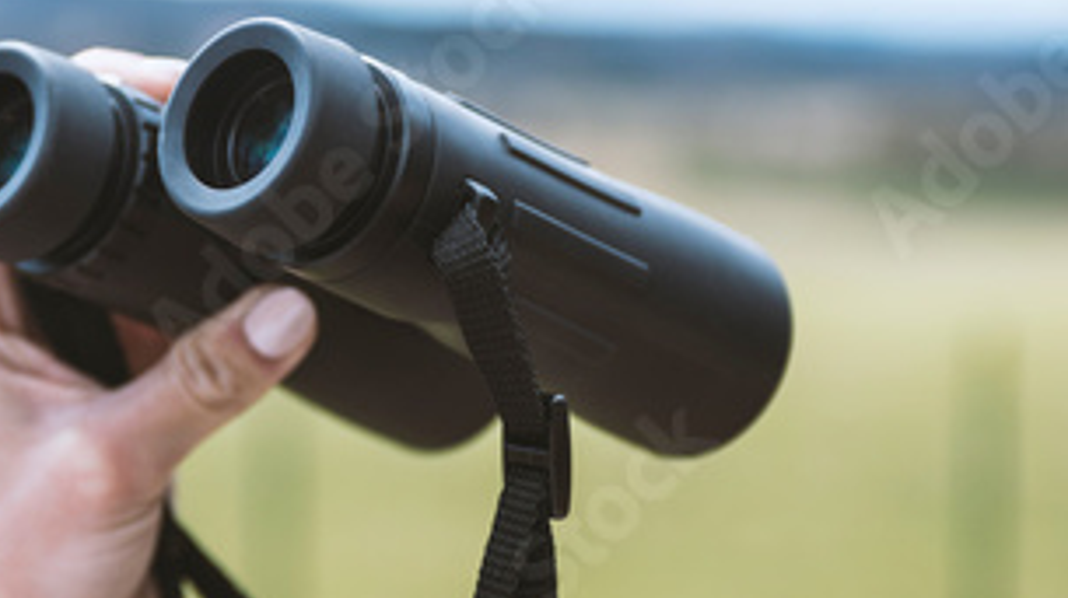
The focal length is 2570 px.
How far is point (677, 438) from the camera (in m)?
0.52
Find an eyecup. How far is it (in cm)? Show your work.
Position in the image: (306, 152)
Edge pixels: (257, 250), (295, 26)
Span in the image = sqrt((295 - 257)^2 + (250 - 26)^2) = 227 px
Actual span: about 3.8 cm
Depth = focal length * actual span / span in the image = 2570 * 3.8 / 227 = 43.0 cm
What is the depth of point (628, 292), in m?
0.48
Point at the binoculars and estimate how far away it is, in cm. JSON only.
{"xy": [351, 236], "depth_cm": 43.8}
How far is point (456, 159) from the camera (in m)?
0.45
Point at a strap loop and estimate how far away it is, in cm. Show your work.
Position in the image: (551, 456)
Edge pixels: (544, 396), (558, 519)
Span in the image = sqrt((558 - 544)^2 + (519 - 396)^2) = 124 px
Actual span: about 2.1 cm
Depth = focal length * actual span / span in the image = 2570 * 2.1 / 124 = 43.5 cm
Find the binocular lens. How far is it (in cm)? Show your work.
Position in the image: (243, 124)
Edge pixels: (211, 183), (278, 61)
Span in the image = sqrt((278 - 211)^2 + (183 - 61)^2) = 139 px
Actual span: about 2.4 cm
Depth = focal length * actual span / span in the image = 2570 * 2.4 / 139 = 44.4 cm
